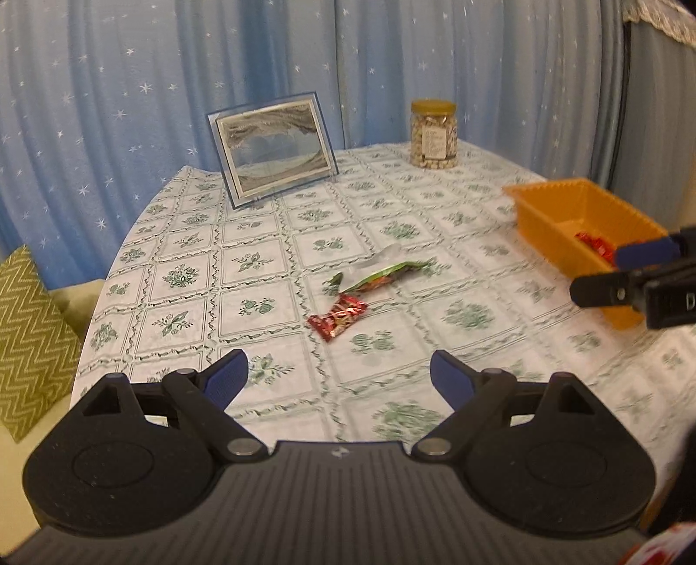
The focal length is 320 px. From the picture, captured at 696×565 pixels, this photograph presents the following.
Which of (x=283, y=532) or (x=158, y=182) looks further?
(x=158, y=182)

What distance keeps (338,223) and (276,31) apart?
565mm

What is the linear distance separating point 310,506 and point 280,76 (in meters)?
0.862

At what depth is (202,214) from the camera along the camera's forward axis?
0.544 m

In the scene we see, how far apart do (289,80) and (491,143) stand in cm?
73.0

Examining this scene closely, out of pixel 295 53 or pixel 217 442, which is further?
pixel 295 53

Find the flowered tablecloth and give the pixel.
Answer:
(261, 261)

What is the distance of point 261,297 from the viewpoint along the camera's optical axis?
0.356 meters

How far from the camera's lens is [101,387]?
0.073 m

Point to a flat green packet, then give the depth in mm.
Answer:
[383, 275], 340 mm

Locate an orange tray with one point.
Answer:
[550,217]

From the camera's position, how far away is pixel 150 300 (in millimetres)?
364

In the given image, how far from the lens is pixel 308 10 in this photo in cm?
56.3

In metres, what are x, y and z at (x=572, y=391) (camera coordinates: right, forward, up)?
(0.067, 0.072, -0.034)

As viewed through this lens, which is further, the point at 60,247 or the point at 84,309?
the point at 60,247

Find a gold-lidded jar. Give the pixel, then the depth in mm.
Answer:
(434, 134), 594 mm

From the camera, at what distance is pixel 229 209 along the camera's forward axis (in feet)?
1.789

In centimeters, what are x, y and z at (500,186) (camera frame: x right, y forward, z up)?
(30.7, 55.3, 17.0)

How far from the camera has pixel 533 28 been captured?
67.3 cm

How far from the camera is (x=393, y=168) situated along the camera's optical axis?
65.0 cm

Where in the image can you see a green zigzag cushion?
(31, 339)

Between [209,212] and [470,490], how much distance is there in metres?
0.580

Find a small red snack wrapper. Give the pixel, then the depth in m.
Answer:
(338, 320), 0.305 m
